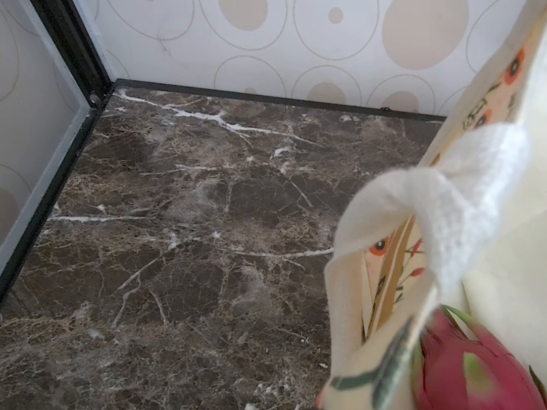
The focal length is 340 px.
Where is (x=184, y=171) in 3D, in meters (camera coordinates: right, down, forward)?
(-0.099, -0.034, 0.422)

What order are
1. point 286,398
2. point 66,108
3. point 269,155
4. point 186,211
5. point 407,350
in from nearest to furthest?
point 407,350, point 286,398, point 186,211, point 269,155, point 66,108

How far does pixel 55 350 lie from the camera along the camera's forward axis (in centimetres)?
31.6

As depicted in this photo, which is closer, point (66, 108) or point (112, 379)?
point (112, 379)

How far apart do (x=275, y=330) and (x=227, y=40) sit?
0.35 metres

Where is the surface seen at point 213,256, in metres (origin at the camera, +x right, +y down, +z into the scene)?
(-0.058, 0.051, 0.359)

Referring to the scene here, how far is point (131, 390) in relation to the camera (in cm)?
29.3

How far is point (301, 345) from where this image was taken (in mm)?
304

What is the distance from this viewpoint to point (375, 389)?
6.0cm

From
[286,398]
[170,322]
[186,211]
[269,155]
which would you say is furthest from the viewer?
[269,155]

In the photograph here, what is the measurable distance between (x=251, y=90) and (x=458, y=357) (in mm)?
428

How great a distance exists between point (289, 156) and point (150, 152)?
164 mm

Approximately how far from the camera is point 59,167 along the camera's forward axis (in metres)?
0.49

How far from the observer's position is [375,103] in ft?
1.65

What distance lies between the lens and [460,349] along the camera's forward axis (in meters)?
0.22

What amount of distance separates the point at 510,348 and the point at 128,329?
33.2cm

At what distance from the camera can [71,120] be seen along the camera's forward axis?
20.63 inches

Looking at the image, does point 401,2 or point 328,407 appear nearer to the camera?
point 328,407

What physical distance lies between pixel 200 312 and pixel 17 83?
0.32 m

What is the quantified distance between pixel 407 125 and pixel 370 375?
1.474ft

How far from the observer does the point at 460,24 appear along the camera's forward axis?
16.01 inches

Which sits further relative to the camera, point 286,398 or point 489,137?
point 286,398

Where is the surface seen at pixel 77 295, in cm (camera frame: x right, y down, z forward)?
(-17.7, 8.1, 34.3)
